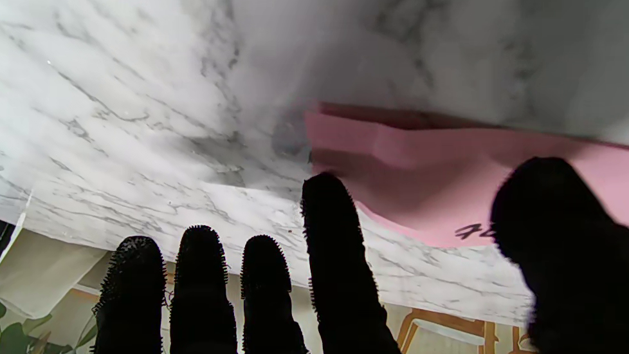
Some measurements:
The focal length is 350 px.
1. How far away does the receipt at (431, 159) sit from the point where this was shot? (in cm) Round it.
About 10 centimeters.
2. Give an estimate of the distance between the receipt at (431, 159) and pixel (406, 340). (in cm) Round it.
Best guess: 59 centimeters.
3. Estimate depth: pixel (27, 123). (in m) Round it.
0.14 meters, roughly.
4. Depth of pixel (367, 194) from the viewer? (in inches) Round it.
It's 5 inches away.
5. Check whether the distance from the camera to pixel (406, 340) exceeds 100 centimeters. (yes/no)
No
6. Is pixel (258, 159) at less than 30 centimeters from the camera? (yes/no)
Yes
